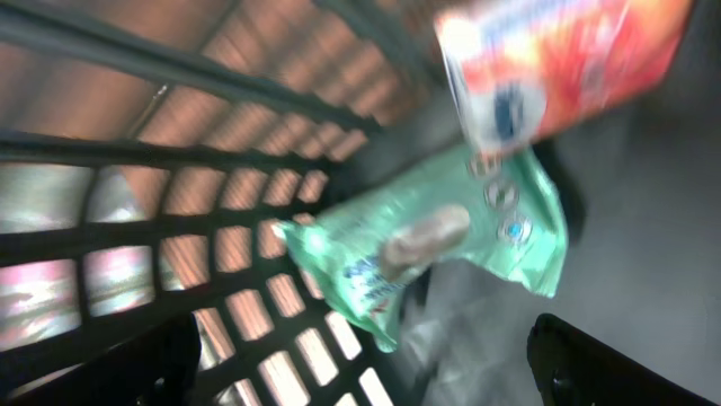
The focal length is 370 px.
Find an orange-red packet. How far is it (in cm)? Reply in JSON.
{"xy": [563, 61], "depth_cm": 11.6}
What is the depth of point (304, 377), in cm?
16.5
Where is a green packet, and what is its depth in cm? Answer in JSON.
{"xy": [434, 254], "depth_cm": 16.0}
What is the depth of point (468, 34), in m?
0.115
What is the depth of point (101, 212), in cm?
10.9
